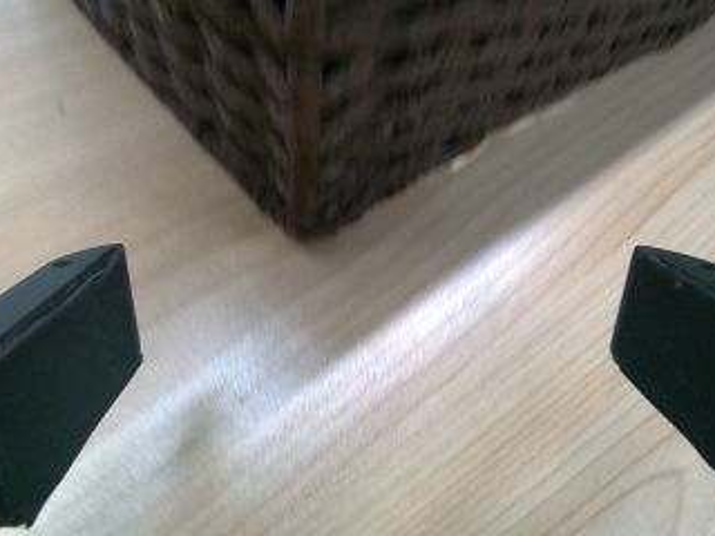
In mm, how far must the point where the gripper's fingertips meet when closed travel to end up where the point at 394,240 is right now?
47

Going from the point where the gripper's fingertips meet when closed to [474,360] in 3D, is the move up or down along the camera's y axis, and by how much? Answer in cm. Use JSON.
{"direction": "down", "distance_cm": 2.5}

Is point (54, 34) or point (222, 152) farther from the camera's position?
point (54, 34)

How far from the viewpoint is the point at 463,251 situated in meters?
0.16

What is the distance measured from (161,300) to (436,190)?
96 mm

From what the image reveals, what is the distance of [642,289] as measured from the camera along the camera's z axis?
0.281ft

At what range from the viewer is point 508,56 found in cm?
13.8

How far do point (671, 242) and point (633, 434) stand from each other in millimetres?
70

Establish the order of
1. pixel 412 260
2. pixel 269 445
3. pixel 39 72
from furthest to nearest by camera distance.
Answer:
pixel 39 72 → pixel 412 260 → pixel 269 445

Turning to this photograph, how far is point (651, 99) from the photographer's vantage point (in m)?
0.20

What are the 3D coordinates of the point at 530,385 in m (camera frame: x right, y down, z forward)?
(0.049, 0.033, 0.139)

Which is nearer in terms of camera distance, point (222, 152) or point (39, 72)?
point (222, 152)

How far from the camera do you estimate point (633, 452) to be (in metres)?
0.13

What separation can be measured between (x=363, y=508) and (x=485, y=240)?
0.293 feet

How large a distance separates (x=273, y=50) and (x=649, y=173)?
0.494 ft

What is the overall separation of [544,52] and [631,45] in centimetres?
6.8

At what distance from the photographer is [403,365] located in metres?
0.14

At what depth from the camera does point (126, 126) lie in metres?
0.17

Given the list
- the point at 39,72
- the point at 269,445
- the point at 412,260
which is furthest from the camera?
the point at 39,72

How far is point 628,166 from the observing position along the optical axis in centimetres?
18.1

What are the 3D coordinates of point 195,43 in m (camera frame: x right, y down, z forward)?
(-0.042, -0.058, 0.123)

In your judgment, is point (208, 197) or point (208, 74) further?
point (208, 197)

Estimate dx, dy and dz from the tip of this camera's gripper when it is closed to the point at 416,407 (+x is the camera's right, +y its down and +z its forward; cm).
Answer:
(0.9, 3.6, 2.1)

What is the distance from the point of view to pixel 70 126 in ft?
0.55

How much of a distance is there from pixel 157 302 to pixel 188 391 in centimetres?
2.9

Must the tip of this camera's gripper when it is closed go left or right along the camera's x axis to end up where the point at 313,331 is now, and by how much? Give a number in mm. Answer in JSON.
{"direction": "left", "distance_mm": 19}

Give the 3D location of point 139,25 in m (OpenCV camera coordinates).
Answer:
(-0.068, -0.076, 0.148)
